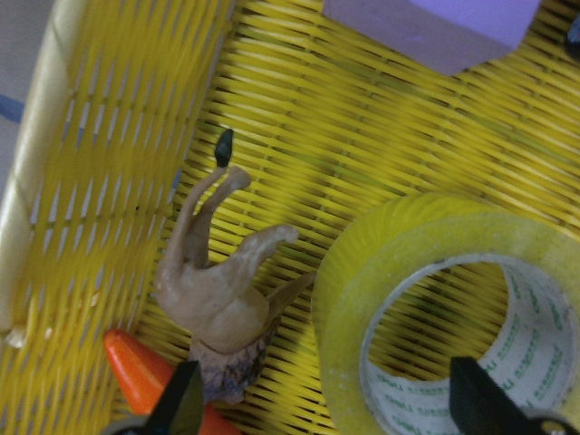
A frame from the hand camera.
[INFO] depth at pixel (566, 227): 19.1 centimeters
[INFO] depth at pixel (297, 278): 19.3 centimeters
[INFO] depth at pixel (266, 364): 21.1 centimeters
[INFO] depth at pixel (29, 316): 15.2 centimeters
[INFO] depth at pixel (150, 89): 16.1 centimeters
[INFO] depth at pixel (194, 384): 13.7 centimeters
